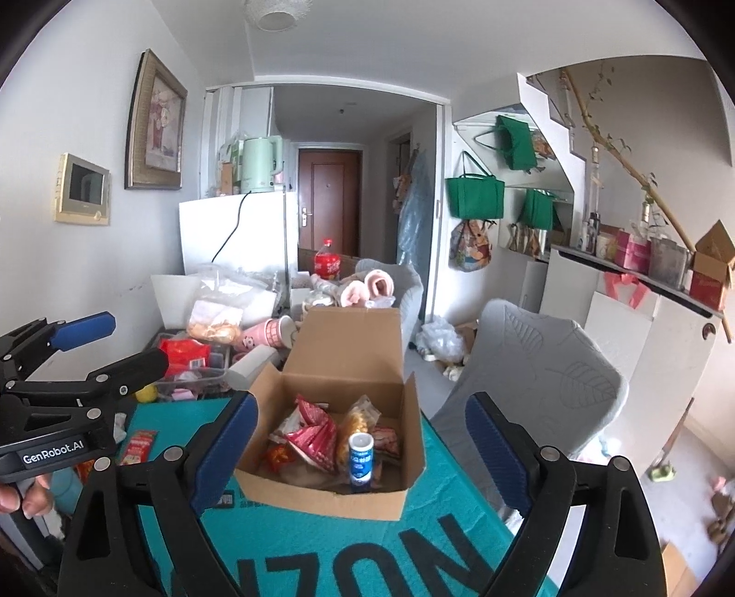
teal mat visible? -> yep
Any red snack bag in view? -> yep
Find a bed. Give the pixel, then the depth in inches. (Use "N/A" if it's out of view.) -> N/A
